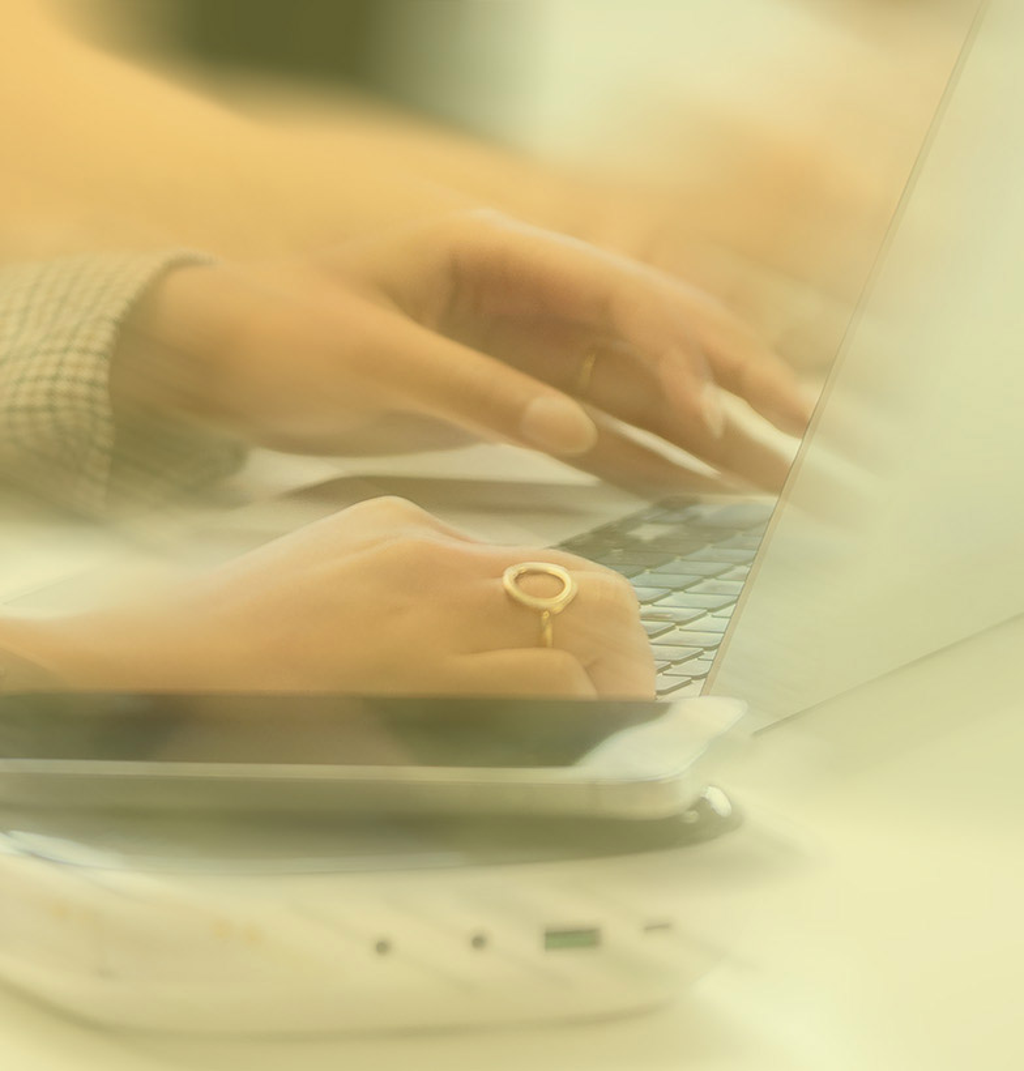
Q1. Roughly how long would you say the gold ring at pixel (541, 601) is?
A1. 2.2 centimeters

